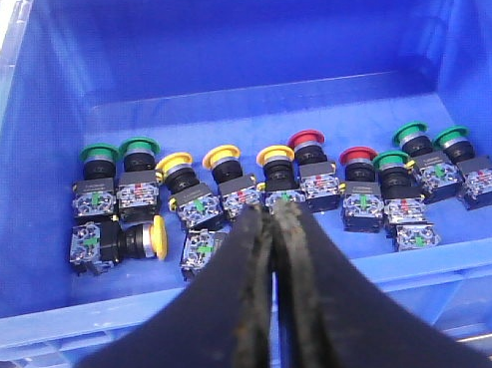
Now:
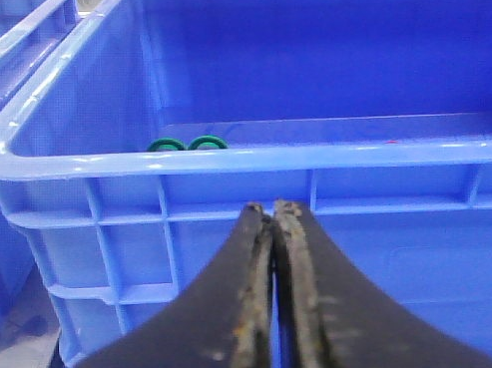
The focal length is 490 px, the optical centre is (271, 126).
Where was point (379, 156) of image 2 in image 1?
hidden
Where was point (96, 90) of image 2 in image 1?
[23, 153]
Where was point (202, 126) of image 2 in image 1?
[129, 104]
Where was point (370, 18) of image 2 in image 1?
[287, 2]
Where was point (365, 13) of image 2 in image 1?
out of view
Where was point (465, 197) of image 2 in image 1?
hidden
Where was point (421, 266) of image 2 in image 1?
hidden
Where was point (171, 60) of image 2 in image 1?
[88, 52]
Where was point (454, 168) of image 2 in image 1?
hidden
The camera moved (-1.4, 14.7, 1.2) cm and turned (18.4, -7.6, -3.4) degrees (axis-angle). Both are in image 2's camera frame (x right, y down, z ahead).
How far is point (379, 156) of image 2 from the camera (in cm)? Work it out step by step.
In image 1: hidden, so can't triangulate
Depth by eye ≈ 20.0 cm
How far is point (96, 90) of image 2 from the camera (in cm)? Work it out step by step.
In image 1: (23, 153)
Lens distortion: small
Without the rotation = (23, 153) rotated by (-18.4, 7.6, 3.4) degrees = (81, 300)
Parallax in y = 300 - 90 = 210 px
Pixels from centre = 300 - 126 = 174 px
Depth = (focal length · move down - pixels from centre · move ahead) / parallax = (490 · 14.7 - 174 · 1.2) / 210 = (7203 - 208.8) / 210 = 6994.2 / 210 = 33.3 cm
